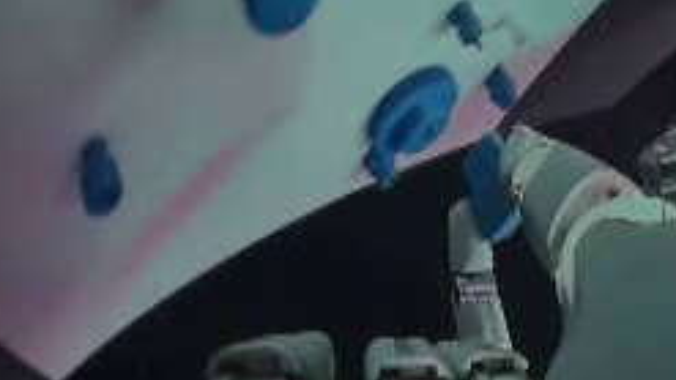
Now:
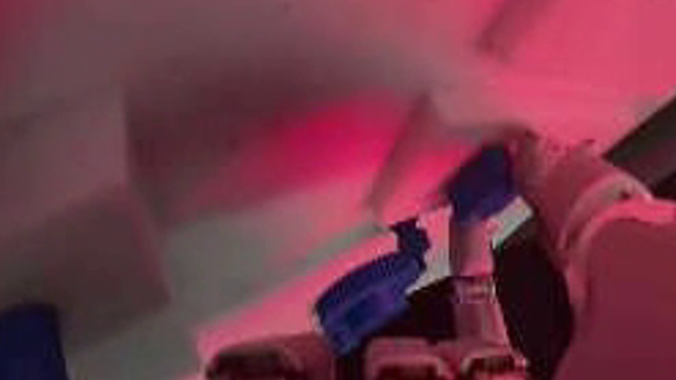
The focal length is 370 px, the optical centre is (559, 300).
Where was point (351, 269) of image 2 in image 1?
[409, 72]
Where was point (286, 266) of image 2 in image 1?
[373, 29]
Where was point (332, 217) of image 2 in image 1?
out of view
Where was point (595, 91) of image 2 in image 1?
out of view
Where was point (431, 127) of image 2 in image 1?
out of view
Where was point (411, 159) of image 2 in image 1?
out of view
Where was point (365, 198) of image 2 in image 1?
out of view
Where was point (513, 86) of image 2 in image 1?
out of view
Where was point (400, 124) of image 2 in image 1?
out of view
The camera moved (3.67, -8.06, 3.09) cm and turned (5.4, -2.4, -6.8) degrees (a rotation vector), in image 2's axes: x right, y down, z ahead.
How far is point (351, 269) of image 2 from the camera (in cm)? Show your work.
Match in image 1: (409, 72)
Lens distortion: too large to triangulate
Depth ~ 16.3 cm
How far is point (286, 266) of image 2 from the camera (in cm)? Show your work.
Match in image 1: (373, 29)
Lens distortion: too large to triangulate
Depth ~ 11.5 cm
